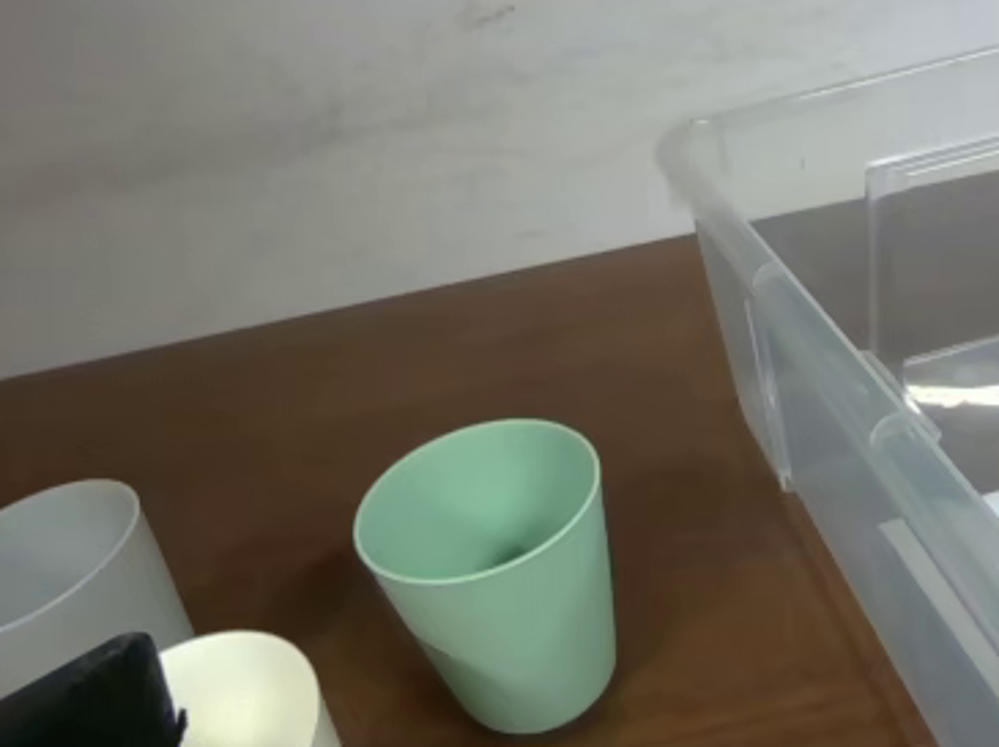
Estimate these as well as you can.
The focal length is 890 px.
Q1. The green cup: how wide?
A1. 3 inches

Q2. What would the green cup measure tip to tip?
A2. 4 inches

